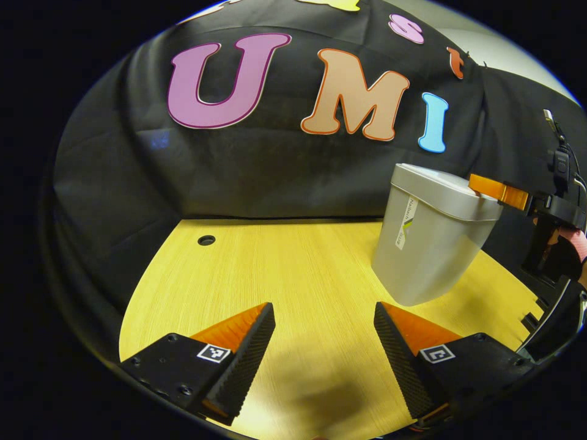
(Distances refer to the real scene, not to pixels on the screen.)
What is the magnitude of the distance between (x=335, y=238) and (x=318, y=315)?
0.991ft

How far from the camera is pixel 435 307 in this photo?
0.314 m

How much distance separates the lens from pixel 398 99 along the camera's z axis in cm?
42.5

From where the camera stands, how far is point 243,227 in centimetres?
61.0

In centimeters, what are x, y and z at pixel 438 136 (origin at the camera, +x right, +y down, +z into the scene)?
(50.1, -35.5, 50.2)

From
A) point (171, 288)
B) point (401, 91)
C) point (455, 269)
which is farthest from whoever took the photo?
point (401, 91)

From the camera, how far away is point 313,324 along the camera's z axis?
30.1cm

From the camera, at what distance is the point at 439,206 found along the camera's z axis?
0.730ft

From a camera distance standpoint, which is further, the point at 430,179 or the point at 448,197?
the point at 430,179

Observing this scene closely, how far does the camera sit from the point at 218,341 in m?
0.085

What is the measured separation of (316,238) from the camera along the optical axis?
575 millimetres

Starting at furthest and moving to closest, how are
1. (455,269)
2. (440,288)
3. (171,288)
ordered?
(171,288) → (440,288) → (455,269)

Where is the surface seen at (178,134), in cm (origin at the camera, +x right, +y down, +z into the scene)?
(-30.7, -24.4, 39.5)

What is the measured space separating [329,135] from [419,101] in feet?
1.189

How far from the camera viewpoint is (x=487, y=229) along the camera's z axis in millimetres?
227

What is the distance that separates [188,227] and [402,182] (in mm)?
626

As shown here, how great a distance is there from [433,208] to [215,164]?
499 mm

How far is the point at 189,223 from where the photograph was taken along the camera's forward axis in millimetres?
609

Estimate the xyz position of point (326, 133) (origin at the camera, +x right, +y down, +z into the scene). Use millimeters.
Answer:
(77, -260, 466)

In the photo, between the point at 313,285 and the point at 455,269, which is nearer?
the point at 455,269

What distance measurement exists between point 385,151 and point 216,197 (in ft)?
1.721

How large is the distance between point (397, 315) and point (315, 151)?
481 millimetres

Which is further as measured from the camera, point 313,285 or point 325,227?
point 325,227
